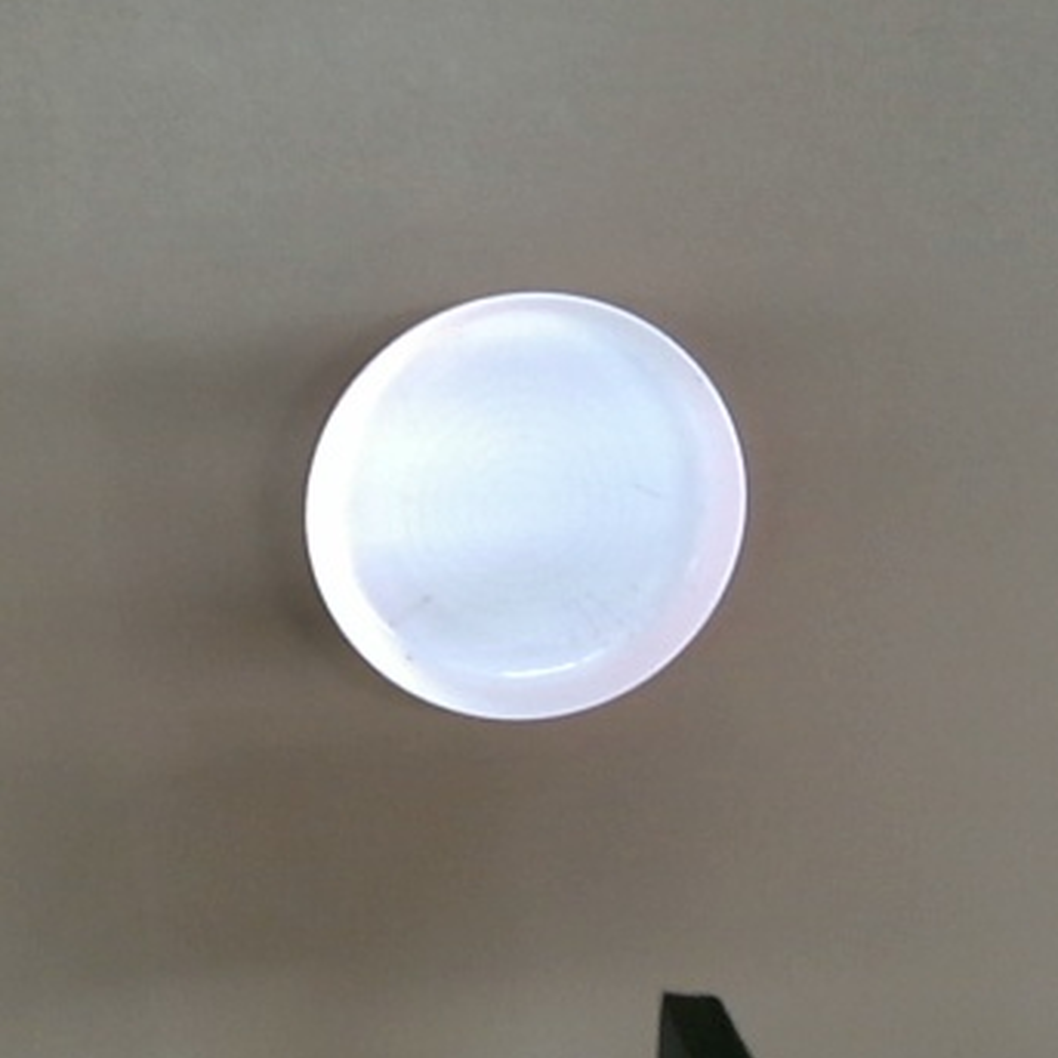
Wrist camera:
the white plate seen at (529, 504) width across: 19 centimetres.
